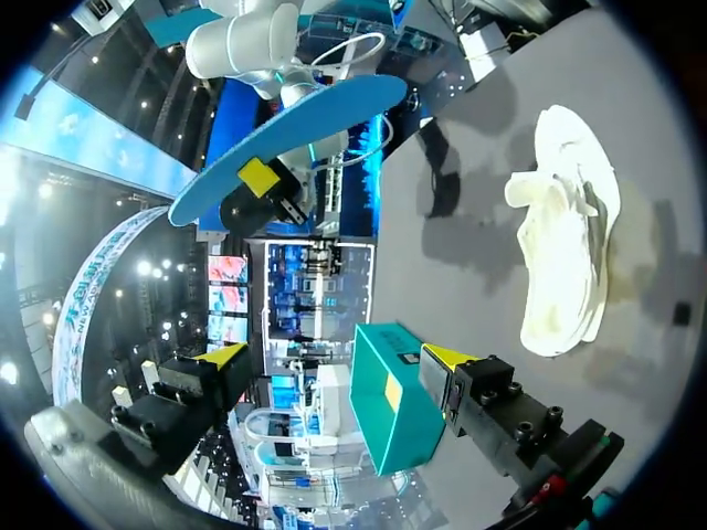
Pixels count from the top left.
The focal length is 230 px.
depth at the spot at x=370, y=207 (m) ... 2.4
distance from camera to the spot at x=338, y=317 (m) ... 5.4
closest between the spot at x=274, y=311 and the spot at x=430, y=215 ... spot at x=430, y=215
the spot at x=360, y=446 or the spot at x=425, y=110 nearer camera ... spot at x=425, y=110
